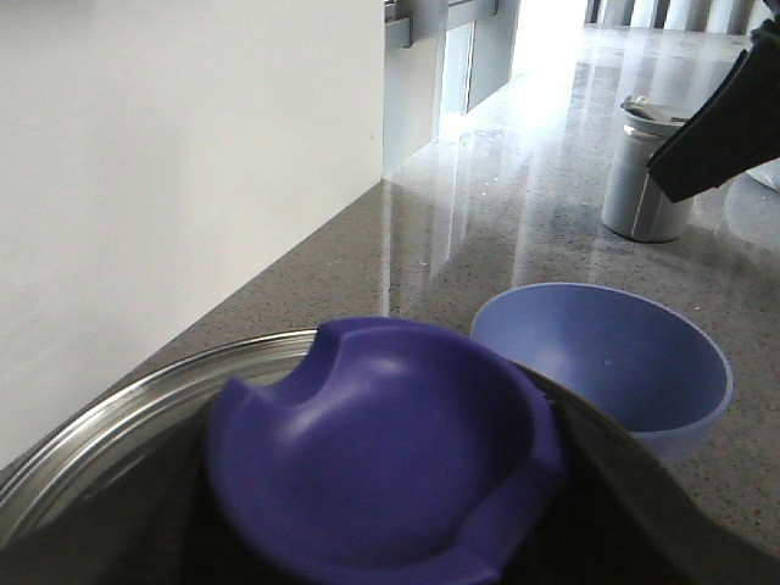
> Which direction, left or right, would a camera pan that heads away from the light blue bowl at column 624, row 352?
left
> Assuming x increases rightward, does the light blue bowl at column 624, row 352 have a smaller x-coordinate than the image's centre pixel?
no
